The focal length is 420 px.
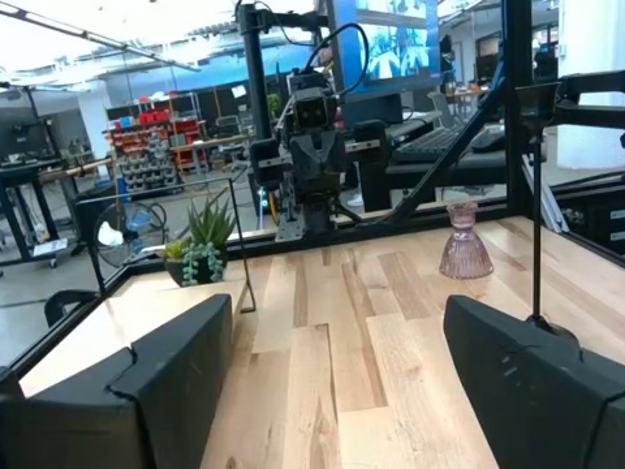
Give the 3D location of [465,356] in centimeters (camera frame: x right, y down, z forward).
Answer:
(3.5, 2.8, 9.6)

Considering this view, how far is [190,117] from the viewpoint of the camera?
3.724 m

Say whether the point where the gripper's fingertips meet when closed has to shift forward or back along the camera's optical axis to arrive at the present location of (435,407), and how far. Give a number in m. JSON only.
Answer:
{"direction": "forward", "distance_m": 0.218}

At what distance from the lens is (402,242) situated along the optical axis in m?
0.659

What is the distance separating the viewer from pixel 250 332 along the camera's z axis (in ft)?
1.558

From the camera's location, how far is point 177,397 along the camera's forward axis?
7.2 cm

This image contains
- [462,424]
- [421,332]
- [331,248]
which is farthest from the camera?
[331,248]

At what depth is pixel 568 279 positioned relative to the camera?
0.482 m

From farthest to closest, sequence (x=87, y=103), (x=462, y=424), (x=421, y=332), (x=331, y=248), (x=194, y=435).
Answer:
(x=87, y=103) → (x=331, y=248) → (x=421, y=332) → (x=462, y=424) → (x=194, y=435)

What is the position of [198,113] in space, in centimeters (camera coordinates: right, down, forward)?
(-100.7, -106.3, 371.6)

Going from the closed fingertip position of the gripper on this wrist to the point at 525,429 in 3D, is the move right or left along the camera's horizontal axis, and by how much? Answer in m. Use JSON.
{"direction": "right", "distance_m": 0.031}

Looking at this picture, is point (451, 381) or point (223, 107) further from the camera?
point (223, 107)

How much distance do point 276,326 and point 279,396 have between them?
12.2 centimetres

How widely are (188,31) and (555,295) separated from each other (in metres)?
3.936

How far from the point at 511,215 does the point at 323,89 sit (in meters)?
0.397

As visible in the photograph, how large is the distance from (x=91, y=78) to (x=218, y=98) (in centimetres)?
112.6

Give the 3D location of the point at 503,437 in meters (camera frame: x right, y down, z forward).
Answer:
(0.038, 0.040, 0.083)

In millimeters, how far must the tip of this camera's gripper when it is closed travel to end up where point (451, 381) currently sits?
286

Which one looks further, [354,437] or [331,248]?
[331,248]

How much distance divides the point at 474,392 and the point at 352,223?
25.61 inches

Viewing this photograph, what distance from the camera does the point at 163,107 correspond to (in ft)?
12.259

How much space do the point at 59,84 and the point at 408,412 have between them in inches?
169.92

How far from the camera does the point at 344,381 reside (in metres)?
0.373

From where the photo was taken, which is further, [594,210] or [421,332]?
[594,210]

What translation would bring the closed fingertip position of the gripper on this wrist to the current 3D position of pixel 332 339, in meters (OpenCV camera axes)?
(0.014, 0.088, 0.329)

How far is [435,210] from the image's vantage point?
75.4cm

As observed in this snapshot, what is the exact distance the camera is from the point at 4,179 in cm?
312.6
